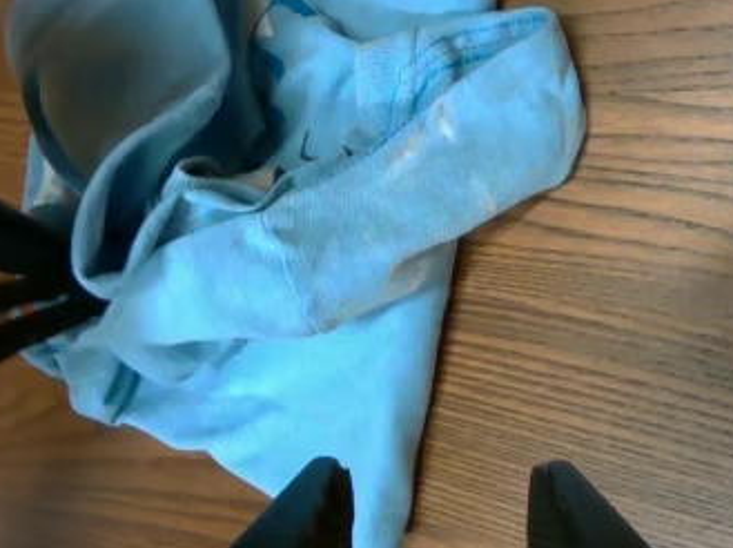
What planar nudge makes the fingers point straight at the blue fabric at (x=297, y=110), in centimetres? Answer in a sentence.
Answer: Move the gripper 5.2 centimetres to the left and 0.2 centimetres up.
